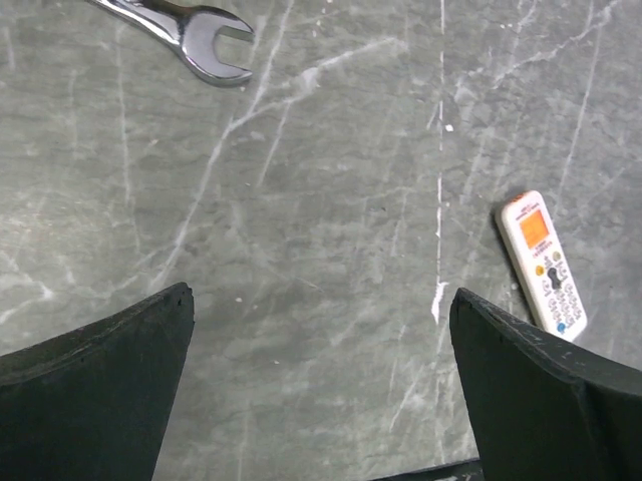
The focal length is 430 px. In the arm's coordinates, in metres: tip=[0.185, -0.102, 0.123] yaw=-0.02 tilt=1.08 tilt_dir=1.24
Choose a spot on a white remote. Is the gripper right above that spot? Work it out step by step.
White remote: pixel (526, 224)
Where the gripper would land: (228, 291)
Gap right in the image ≈ 0.227 m
Gap up in the image ≈ 0.056 m
Image right, in the arm's axes = (cos(yaw), sin(yaw)) = (cos(-0.02), sin(-0.02)) = (1.000, -0.020)
Image up, in the arm's axes = (-sin(yaw), cos(yaw)) = (0.020, 1.000)
Move = gap right × image right + gap up × image up = 0.227 × (1.000, -0.020) + 0.056 × (0.020, 1.000) = (0.228, 0.051) m
New position = tip + move = (0.185, -0.102) + (0.228, 0.051) = (0.413, -0.051) m
Distance to move = √(0.228² + 0.051²) = 0.234 m
Lined up (within 0.02 m)? 0.234 ≥ 0.02, so no
